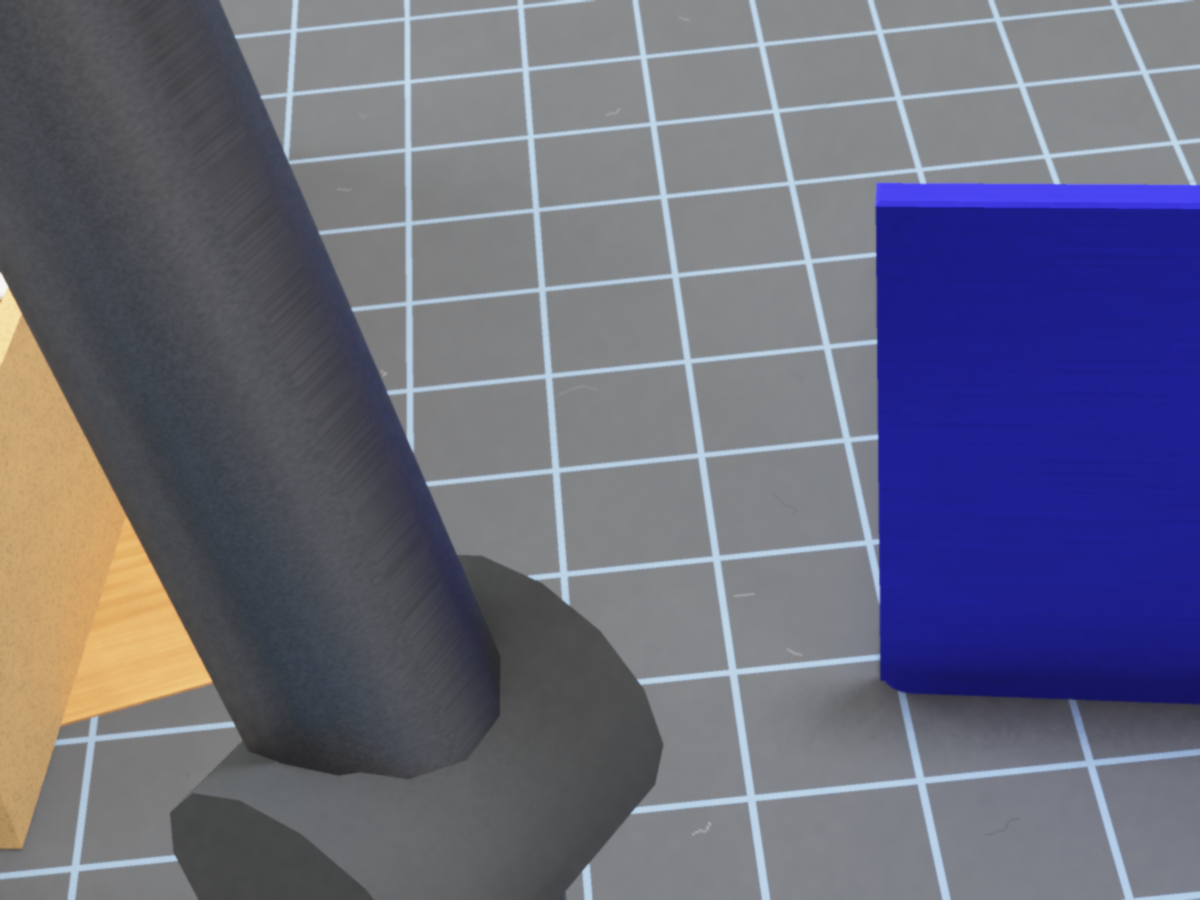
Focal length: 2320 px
How much is the distance from the surface at (455, 259) to the surface at (953, 578)? Answer: The estimated distance from the surface at (953, 578) to the surface at (455, 259) is 31.5 cm.
Check whether the distance from the camera to the surface at (721, 122) exceeds 70 cm. Answer yes or no. Answer: Yes.
The surface at (706, 73) and the surface at (1073, 301): distance? Answer: The straight-line distance between the surface at (706, 73) and the surface at (1073, 301) is 45.3 cm.
What is the distance between the camera and the surface at (227, 503)? Answer: Looking through the camera, the surface at (227, 503) is about 41.0 cm away.
Find the distance between the surface at (1073, 301) and the camera. Answer: From the lens, the surface at (1073, 301) is about 58.9 cm away.
what depth is the surface at (706, 73) at Answer: In camera coordinates, the surface at (706, 73) has a depth of 101.8 cm.
